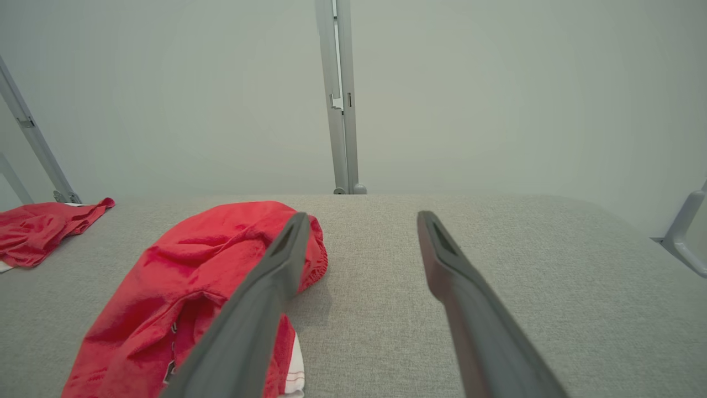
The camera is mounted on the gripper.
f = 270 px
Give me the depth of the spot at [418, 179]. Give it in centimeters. Close to 78.7 centimeters.
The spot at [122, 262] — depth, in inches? Roughly 13.8 inches from the viewpoint.
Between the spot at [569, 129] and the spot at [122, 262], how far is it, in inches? Around 37.1 inches, point to point.
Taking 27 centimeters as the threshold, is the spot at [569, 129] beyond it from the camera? yes
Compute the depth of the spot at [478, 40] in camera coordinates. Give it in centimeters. The depth is 60.9 centimeters.
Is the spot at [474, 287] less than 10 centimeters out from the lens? yes
